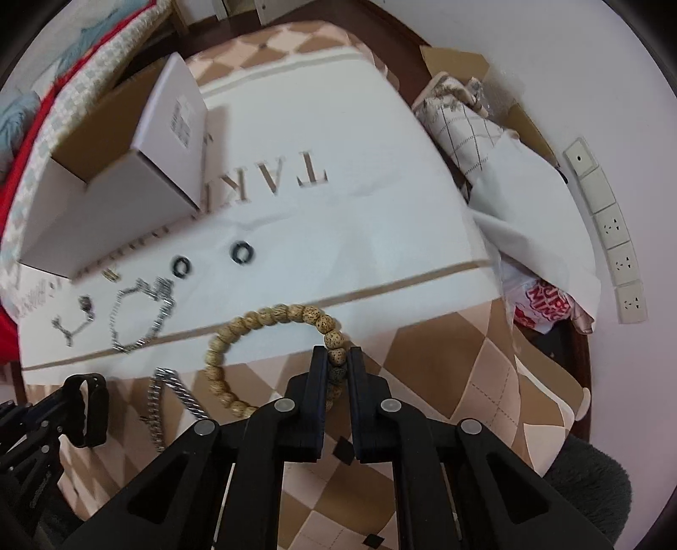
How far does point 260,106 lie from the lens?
6.79 inches

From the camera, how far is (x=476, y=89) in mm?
490

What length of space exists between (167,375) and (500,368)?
0.206 meters

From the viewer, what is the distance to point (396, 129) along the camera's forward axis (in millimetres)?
162

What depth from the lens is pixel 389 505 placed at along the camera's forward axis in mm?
117

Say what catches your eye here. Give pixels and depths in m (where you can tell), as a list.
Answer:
- white printed cloth [360,191]: 0.153 m
- wooden bead bracelet [262,317]
- wall socket strip [614,233]

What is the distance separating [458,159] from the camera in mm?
474

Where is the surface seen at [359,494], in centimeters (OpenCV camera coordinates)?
(1.4, 12.4, 12.0)

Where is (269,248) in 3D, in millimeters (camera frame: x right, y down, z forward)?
(-39, -23, 148)

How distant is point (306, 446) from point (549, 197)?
2.056 feet

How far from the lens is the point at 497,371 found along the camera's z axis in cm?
12.6

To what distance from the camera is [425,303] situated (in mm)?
138

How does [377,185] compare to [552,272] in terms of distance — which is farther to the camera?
[552,272]

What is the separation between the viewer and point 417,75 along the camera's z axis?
76.1 cm

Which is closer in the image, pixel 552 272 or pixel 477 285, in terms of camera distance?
pixel 477 285

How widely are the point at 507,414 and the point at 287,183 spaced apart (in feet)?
0.660

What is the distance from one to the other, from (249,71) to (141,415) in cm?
32.0
